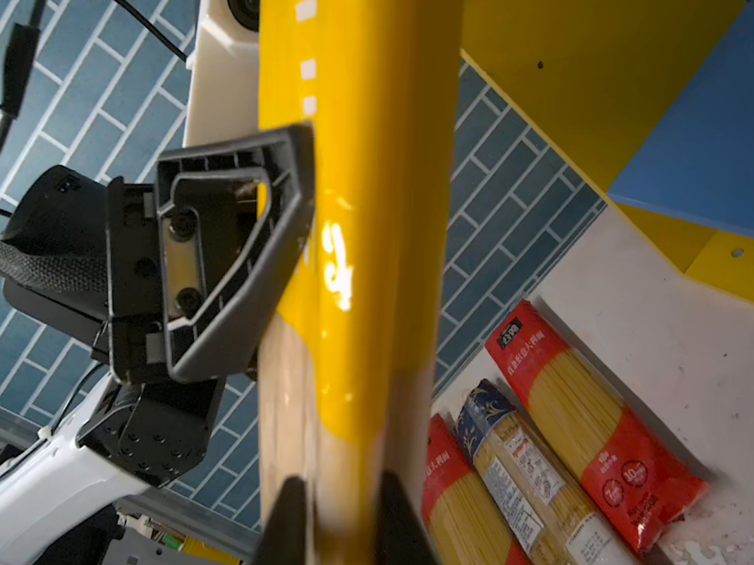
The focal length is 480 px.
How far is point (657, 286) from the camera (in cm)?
51.6
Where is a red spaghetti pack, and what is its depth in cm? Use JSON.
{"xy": [642, 485], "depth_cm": 39.7}
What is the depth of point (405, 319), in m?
0.076
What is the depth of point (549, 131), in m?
0.422
